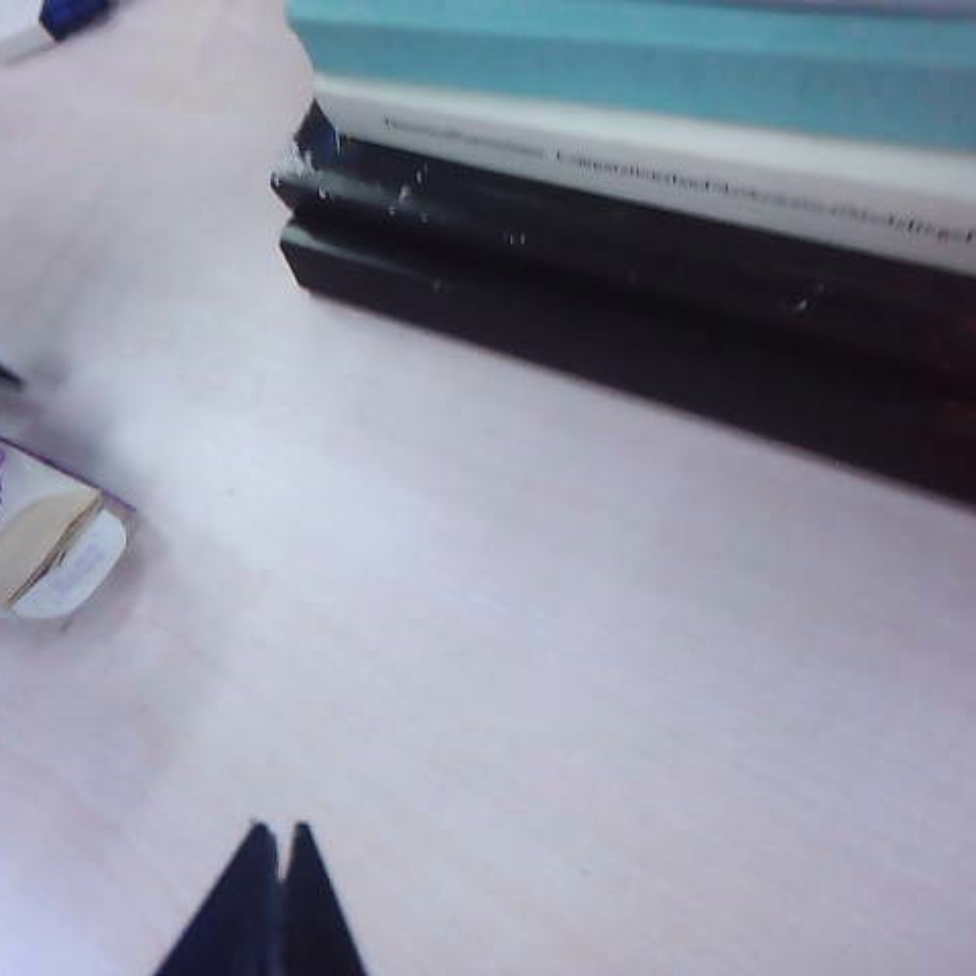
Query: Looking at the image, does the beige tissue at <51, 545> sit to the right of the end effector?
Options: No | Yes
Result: No
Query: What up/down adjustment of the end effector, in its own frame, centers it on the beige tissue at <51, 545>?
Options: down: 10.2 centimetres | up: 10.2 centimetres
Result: down: 10.2 centimetres
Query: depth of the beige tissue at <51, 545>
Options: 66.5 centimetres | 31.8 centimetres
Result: 31.8 centimetres
